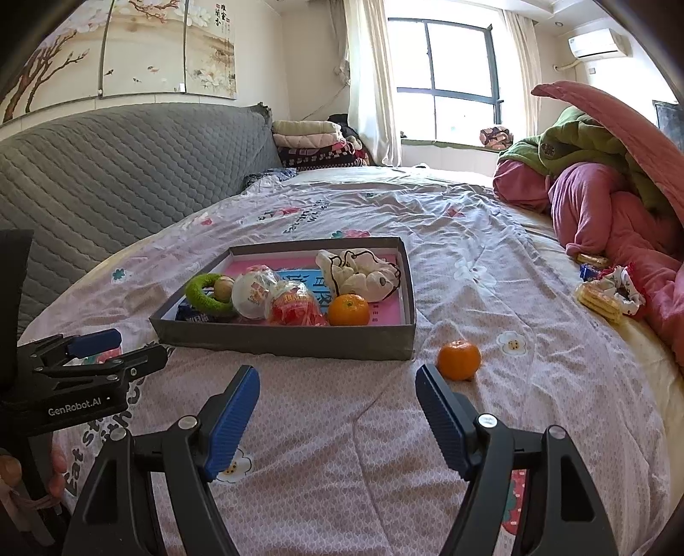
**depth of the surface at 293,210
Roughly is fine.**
About 69 cm

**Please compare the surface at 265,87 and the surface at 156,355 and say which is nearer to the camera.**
The surface at 156,355

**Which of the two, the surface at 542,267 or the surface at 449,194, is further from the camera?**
The surface at 449,194

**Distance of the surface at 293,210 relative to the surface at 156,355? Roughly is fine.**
About 61 cm

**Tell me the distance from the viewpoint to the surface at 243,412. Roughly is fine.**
About 9 cm

